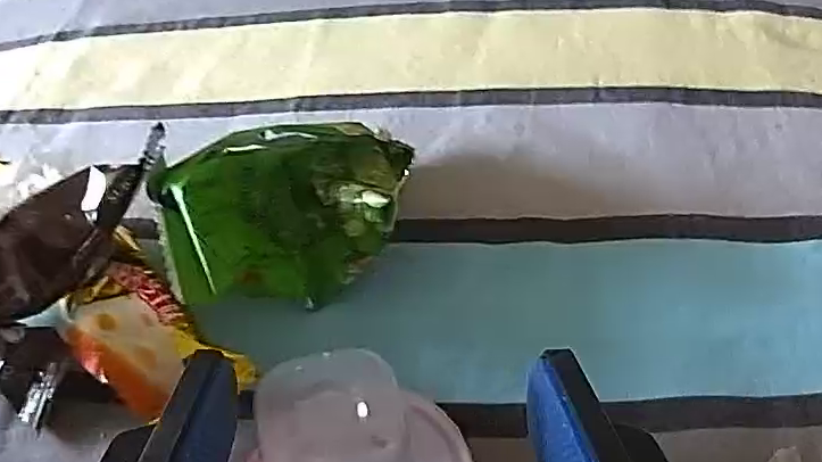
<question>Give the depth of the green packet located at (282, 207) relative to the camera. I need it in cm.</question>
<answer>15.7 cm</answer>
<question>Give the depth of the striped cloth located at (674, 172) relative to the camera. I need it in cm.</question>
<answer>17.9 cm</answer>
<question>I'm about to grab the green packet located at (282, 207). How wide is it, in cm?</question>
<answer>5.3 cm</answer>
